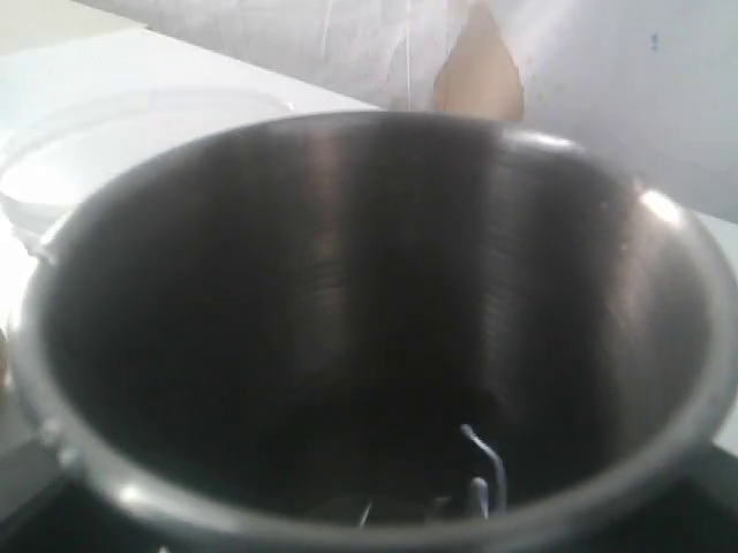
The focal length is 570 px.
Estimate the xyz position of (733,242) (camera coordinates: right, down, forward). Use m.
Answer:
(0.237, -0.006, 0.370)

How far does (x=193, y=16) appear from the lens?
841mm

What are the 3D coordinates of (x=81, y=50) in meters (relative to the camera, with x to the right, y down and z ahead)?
(-0.440, -0.311, 0.883)

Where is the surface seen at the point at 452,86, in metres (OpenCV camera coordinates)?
(0.088, -0.170, 0.588)

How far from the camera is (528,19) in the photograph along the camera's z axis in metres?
0.507

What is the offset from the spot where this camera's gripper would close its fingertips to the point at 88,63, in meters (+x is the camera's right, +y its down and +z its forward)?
(-0.399, -0.302, 0.697)

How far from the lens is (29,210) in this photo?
44.8 cm

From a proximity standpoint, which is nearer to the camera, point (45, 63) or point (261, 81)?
point (261, 81)

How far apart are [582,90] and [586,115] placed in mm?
22

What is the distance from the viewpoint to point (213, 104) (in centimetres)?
65.8

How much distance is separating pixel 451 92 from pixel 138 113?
0.344 m

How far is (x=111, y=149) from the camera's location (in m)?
0.550

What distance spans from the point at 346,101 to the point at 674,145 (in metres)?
0.337

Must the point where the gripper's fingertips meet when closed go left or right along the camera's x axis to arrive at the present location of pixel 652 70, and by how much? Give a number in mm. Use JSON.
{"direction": "right", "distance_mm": 227}

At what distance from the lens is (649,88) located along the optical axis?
0.466 meters

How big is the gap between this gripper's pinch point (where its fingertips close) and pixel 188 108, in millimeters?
596

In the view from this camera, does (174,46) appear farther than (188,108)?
Yes

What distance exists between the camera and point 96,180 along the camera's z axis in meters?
0.490

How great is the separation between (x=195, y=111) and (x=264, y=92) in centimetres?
9.3

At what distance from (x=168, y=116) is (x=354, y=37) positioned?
0.738ft

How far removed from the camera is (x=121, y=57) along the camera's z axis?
84.4 cm

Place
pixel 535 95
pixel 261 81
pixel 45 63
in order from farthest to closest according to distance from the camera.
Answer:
pixel 45 63
pixel 261 81
pixel 535 95

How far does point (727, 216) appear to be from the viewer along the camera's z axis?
46.8 cm

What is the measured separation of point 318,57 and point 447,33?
19.4cm

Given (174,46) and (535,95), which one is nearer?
(535,95)

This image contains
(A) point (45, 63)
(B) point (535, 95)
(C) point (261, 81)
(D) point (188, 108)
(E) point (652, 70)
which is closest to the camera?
(E) point (652, 70)
